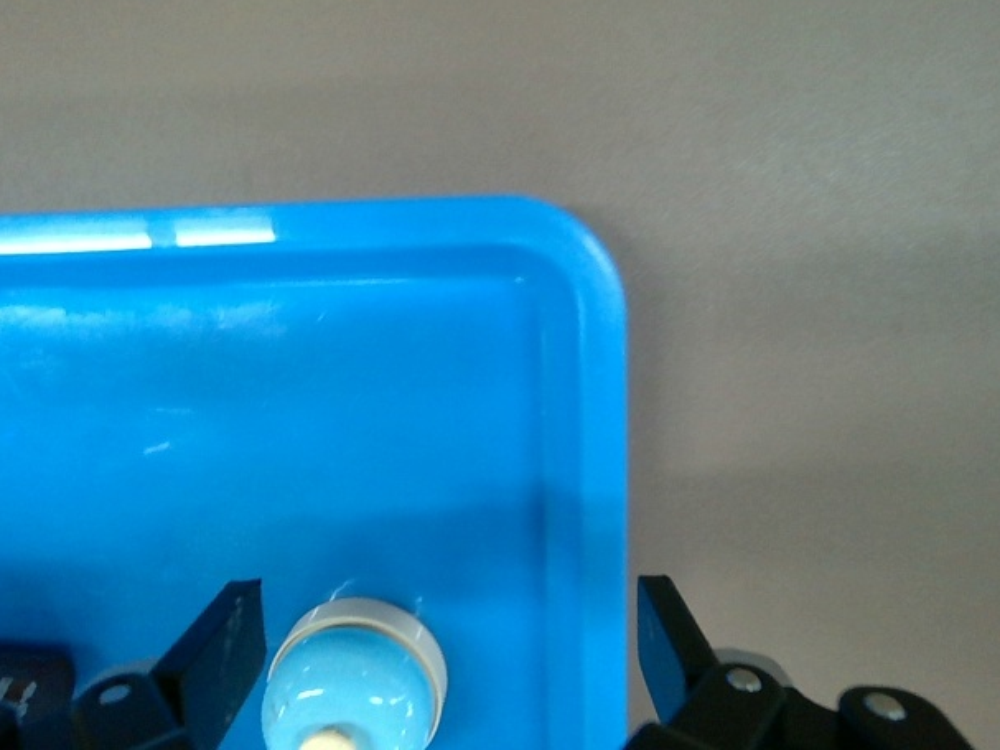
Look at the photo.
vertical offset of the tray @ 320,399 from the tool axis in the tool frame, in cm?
3.7 centimeters up
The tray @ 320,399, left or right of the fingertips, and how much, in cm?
4.9 centimeters to the left
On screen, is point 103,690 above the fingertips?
no
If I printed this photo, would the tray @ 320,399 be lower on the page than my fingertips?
no
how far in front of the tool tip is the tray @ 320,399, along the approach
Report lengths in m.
0.069 meters
